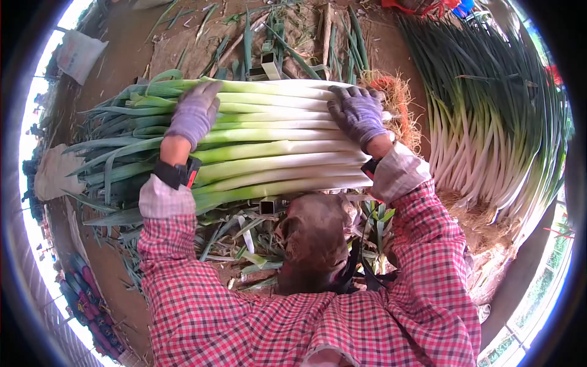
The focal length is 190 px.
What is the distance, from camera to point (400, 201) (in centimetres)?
25.8

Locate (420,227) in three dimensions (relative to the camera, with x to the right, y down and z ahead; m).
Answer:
(0.185, 0.065, 0.222)

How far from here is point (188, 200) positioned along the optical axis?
25.2cm

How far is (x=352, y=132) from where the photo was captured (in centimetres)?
32.8

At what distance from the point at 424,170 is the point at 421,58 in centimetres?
81.2

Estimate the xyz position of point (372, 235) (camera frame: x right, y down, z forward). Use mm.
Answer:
(333, 222, 716)

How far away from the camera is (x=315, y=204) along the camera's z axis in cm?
30.9

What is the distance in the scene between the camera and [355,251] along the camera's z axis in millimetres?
509

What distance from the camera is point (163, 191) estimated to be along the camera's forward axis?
219 mm

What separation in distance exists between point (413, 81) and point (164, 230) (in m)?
1.02

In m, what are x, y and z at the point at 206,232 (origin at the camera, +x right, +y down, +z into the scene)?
(-0.405, 0.235, 0.794)

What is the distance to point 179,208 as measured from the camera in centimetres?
23.9

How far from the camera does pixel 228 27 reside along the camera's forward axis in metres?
0.70

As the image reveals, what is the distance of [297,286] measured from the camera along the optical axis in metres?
0.34
